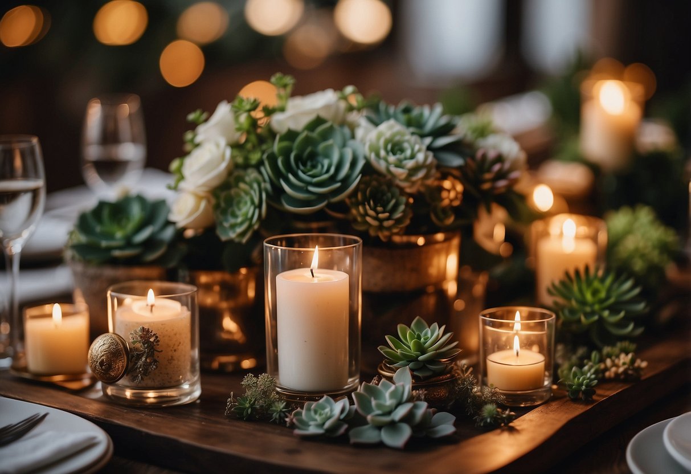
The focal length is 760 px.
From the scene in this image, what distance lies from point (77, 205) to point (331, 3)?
3.55 m

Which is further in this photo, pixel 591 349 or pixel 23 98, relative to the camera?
pixel 23 98

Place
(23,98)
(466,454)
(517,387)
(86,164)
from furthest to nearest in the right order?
(23,98) → (86,164) → (517,387) → (466,454)

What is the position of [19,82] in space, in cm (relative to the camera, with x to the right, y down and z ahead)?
(-133, -63, 310)

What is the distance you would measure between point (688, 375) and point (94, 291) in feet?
2.87

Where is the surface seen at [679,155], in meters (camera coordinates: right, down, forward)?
(0.81, -0.20, 1.84)

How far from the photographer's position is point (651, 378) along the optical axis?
1018 mm

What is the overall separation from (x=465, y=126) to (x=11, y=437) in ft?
3.05

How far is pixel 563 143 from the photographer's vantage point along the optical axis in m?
2.13

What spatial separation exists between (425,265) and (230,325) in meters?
0.28

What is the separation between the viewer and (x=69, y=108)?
324 centimetres

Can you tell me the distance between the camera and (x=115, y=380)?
0.89m

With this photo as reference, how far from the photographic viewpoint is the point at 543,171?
1905 millimetres

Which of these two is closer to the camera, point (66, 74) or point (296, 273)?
point (296, 273)

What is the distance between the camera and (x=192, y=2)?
3586 mm

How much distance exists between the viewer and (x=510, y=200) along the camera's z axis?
3.76 ft

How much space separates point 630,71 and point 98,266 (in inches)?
135

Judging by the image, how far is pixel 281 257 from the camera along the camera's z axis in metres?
0.90

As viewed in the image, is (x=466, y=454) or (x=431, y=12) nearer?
(x=466, y=454)

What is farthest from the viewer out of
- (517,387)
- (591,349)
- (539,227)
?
(539,227)

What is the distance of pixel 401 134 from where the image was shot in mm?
985

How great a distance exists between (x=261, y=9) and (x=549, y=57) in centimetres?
420

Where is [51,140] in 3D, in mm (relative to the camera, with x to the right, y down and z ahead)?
(-1244, -408, 3219)
